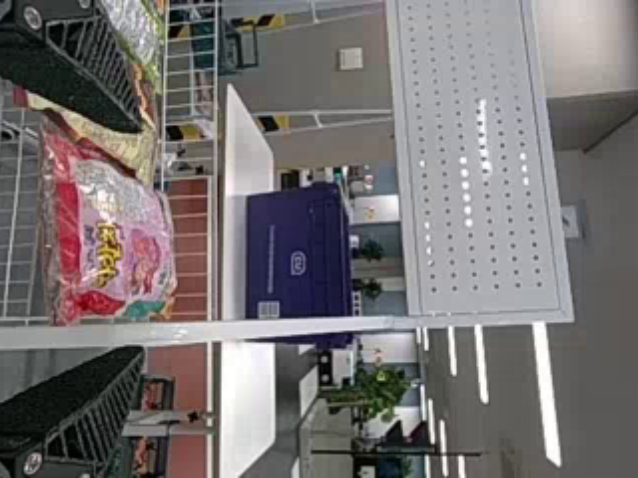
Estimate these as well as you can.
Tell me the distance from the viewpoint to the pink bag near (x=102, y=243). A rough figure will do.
Approx. 39 cm
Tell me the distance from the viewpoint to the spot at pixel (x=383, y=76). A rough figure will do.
Approx. 235 cm
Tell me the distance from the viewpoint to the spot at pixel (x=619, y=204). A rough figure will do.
Approx. 254 cm
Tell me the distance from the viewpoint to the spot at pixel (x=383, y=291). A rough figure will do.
Approx. 937 cm
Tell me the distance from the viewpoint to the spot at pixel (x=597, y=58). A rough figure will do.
Approx. 219 cm
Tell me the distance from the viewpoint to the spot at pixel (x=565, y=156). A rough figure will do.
Approx. 298 cm
